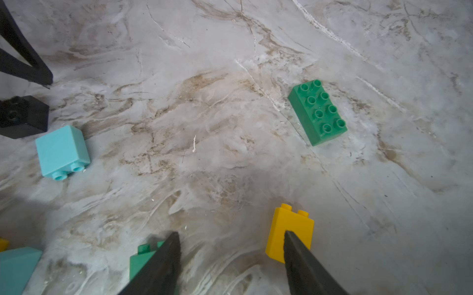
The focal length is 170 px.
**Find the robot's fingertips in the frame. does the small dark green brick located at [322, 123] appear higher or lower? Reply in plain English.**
In the frame, the small dark green brick located at [322, 123] appears higher than the robot's fingertips.

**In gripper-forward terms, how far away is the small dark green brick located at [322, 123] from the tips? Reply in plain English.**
The fingertips would come level with the small dark green brick located at [322, 123] after a forward move of 4.0 inches.

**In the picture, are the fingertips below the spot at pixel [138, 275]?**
No.

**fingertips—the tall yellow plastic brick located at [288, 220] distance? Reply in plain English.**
Distance from the claw tips to the tall yellow plastic brick located at [288, 220] is estimated at 2.7 inches.

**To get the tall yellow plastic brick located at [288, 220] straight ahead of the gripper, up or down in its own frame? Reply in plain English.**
To aim directly at the tall yellow plastic brick located at [288, 220], the end effector must shift, in its own frame, down.

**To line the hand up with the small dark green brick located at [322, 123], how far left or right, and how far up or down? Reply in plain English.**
In the plane at right angles to the fingers, the tool must move to align with the small dark green brick located at [322, 123] by 3.6 inches right and 1.2 inches up.

